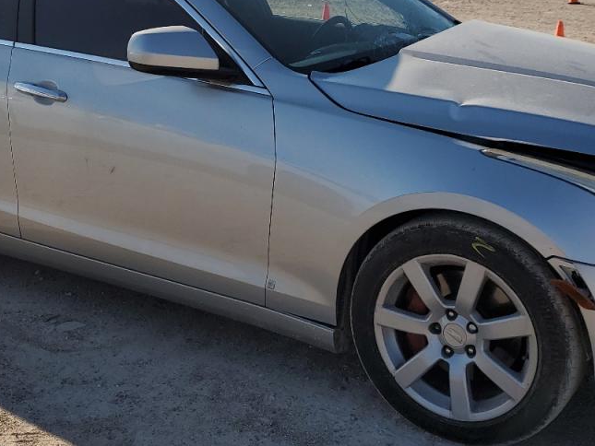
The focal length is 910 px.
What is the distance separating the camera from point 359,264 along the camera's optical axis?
136 inches

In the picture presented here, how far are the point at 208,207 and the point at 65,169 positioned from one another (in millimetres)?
790

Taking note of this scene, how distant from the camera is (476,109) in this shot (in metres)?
3.20

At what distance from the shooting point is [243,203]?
356cm

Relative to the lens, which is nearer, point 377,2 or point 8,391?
point 8,391

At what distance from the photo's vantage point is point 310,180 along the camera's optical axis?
337 cm

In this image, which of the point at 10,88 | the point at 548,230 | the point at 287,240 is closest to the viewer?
the point at 548,230

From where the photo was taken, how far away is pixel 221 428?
350cm

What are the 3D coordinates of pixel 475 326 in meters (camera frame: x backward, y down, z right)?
(-3.17, 0.36, 0.62)

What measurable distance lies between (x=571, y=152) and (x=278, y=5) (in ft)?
5.25

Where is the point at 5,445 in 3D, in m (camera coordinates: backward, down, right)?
(-3.41, 0.81, -1.07)

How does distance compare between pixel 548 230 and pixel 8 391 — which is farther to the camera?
pixel 8 391

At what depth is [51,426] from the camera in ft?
11.6

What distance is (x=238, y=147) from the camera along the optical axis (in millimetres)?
3530

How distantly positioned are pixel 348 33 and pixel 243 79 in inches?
27.5

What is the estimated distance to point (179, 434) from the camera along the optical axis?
11.4 feet

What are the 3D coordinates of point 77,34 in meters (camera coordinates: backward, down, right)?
(-4.05, -0.84, -0.98)

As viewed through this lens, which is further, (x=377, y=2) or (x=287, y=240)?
(x=377, y=2)

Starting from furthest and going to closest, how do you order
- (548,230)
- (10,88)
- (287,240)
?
1. (10,88)
2. (287,240)
3. (548,230)

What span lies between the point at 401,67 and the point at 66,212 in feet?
5.36

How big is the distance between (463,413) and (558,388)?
1.23ft

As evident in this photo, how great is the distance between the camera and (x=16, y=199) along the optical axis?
429 cm

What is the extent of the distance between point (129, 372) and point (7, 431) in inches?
22.9
